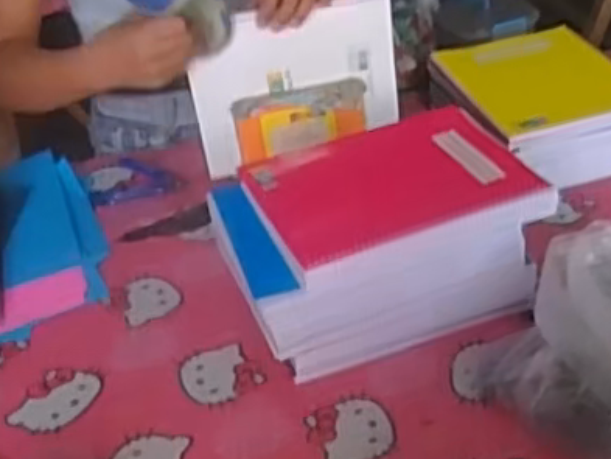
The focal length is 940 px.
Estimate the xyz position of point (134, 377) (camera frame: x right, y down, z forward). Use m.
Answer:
(-0.167, 0.147, 0.960)

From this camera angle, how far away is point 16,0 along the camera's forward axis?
1245mm

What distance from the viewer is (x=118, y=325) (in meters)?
1.038

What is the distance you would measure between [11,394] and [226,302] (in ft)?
0.747

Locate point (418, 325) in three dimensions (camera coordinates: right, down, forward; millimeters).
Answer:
(111, 94, 906)

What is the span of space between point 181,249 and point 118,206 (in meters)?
0.160

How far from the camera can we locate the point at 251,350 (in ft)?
3.139

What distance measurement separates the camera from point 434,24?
101.79 inches

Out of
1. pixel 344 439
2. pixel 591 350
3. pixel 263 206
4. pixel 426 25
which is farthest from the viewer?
pixel 426 25

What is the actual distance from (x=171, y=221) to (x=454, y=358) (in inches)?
17.81

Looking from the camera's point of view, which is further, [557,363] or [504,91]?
[504,91]

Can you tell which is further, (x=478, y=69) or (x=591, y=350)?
(x=478, y=69)

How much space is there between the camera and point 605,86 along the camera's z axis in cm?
117.7

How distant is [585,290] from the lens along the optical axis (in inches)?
31.28

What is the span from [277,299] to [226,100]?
42.3 centimetres

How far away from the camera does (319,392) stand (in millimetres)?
885

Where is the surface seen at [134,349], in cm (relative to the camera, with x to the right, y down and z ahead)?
(-17.4, 12.4, 99.9)

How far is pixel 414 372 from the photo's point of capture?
2.919 ft

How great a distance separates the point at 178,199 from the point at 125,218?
70 mm

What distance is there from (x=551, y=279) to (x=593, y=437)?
6.61 inches

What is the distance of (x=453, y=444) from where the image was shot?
0.811m

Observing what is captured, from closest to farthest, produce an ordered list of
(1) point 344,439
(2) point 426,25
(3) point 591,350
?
1. (3) point 591,350
2. (1) point 344,439
3. (2) point 426,25

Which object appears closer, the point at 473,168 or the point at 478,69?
the point at 473,168
